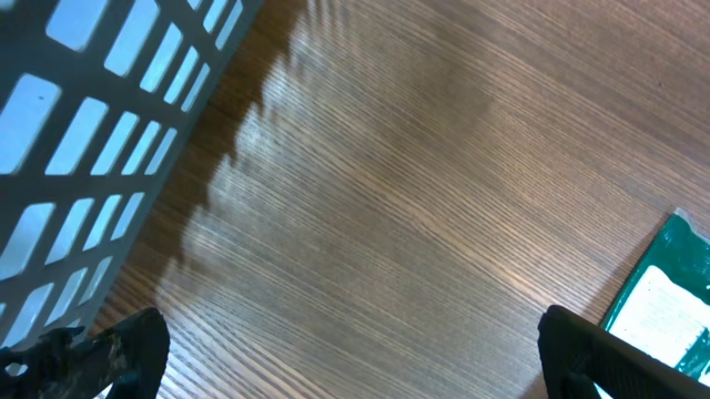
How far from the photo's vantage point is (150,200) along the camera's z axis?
23.0 centimetres

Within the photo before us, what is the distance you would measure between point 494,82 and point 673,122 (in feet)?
0.416

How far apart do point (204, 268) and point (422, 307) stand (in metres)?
0.147

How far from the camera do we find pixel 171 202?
238mm

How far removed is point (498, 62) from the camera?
242 millimetres

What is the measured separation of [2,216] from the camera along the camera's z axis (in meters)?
0.124

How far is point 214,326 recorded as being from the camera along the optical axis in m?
0.239

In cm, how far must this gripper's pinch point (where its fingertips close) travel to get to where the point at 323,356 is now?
16.2

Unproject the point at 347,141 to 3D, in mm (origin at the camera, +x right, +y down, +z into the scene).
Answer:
(-6, -39, 240)

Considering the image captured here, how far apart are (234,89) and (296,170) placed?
6.8 centimetres

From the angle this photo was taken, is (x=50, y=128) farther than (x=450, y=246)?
No

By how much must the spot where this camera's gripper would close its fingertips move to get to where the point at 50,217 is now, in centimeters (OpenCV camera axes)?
(-12.6, -2.7, 5.2)

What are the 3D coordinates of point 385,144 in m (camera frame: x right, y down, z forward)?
(0.019, -0.037, 0.241)

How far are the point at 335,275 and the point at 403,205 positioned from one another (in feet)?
0.212

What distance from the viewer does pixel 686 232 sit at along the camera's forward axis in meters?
0.242

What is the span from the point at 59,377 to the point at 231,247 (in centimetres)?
17.9

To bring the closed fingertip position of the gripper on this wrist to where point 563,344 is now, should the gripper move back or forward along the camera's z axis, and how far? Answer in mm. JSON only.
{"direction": "back", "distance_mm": 18}

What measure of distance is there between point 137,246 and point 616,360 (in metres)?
0.259

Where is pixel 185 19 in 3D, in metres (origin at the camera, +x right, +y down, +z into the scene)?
(-0.080, -0.085, 0.168)

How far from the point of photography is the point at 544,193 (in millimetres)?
242

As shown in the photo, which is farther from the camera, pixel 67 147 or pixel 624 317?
pixel 624 317

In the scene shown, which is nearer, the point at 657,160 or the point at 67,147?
the point at 67,147

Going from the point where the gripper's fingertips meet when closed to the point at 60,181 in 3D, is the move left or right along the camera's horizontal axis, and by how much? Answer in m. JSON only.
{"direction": "left", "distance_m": 0.117}

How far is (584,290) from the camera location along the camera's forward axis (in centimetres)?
24.3

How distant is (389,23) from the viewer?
24.0 cm
